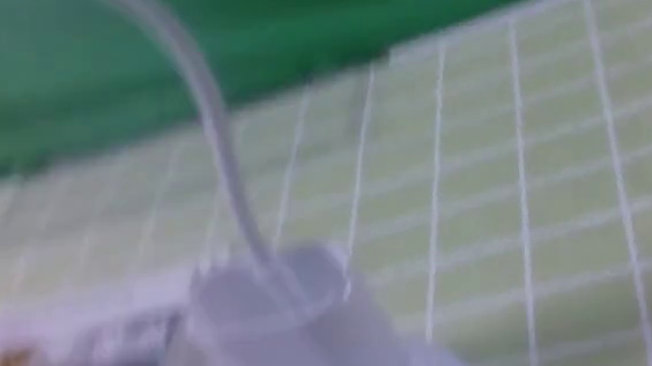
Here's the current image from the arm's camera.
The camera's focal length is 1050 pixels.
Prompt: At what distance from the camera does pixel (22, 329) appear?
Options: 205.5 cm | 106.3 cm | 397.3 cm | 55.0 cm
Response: 55.0 cm

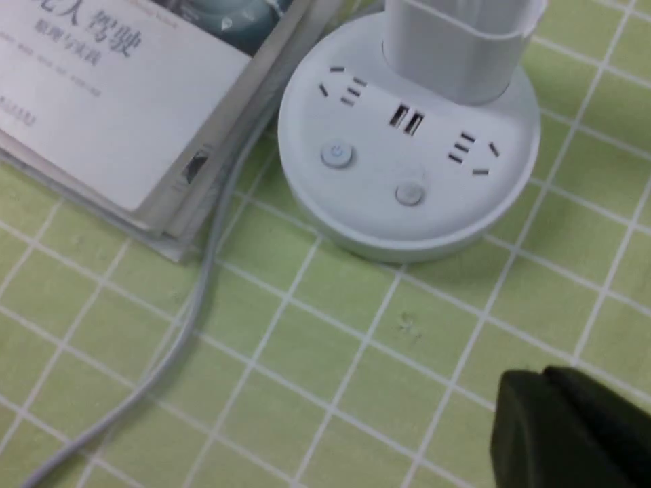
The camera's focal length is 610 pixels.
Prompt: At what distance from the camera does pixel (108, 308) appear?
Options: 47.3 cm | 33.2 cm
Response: 33.2 cm

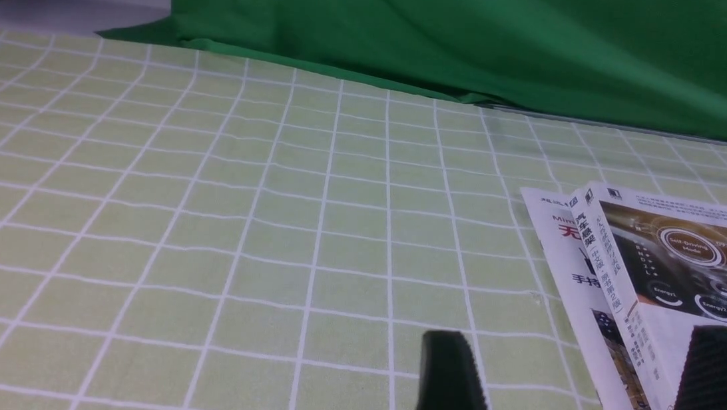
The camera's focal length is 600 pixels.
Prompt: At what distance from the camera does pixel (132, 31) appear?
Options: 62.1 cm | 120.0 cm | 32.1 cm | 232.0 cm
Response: 62.1 cm

